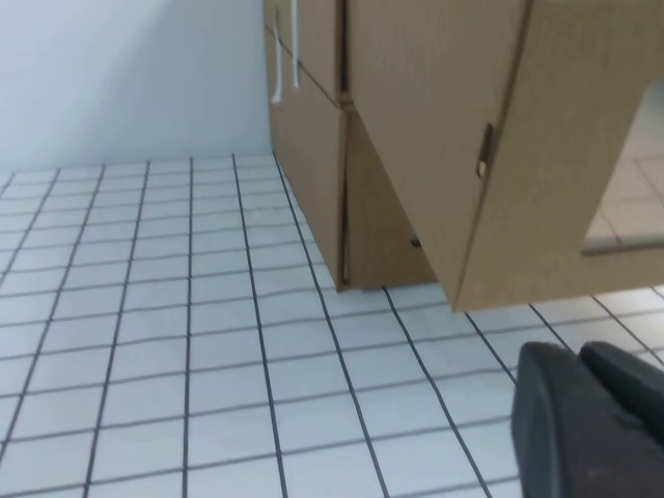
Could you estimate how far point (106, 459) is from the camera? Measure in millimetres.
About 326 millimetres.

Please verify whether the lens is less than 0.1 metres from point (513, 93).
no

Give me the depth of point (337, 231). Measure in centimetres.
Looks like 43.7 centimetres.

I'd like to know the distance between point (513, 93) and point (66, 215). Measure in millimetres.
492 millimetres or so.

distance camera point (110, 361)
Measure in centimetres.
I'd say 39.7 centimetres.

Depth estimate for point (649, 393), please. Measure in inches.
Point (649, 393) sits about 3.7 inches away.

